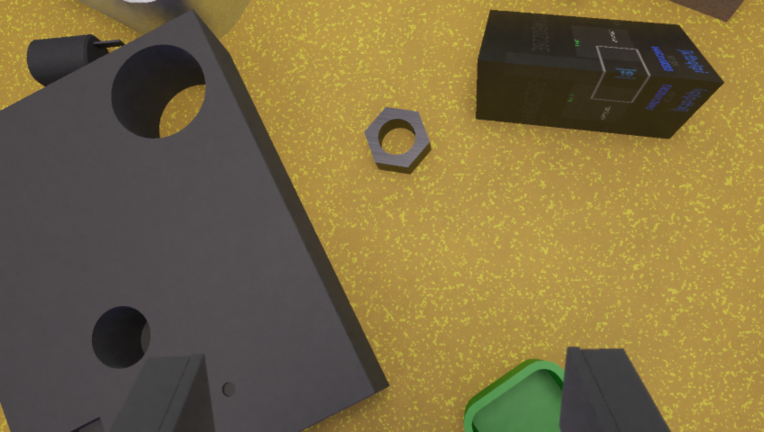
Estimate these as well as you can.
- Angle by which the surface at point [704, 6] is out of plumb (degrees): 0°
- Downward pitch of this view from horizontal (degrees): 78°
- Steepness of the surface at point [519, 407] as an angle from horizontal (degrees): 0°
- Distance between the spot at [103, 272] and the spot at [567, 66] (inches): 9.6 inches
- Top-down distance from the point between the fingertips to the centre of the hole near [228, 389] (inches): 3.9 inches
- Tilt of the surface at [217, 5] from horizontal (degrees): 90°
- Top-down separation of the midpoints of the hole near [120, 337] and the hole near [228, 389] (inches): 2.4 inches
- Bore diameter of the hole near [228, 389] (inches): 0.3 inches
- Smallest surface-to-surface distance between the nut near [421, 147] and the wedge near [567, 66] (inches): 1.2 inches
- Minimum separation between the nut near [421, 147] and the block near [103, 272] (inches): 1.9 inches
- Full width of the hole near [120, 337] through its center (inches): 1.2 inches
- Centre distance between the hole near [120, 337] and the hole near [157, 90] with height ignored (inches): 5.0 inches
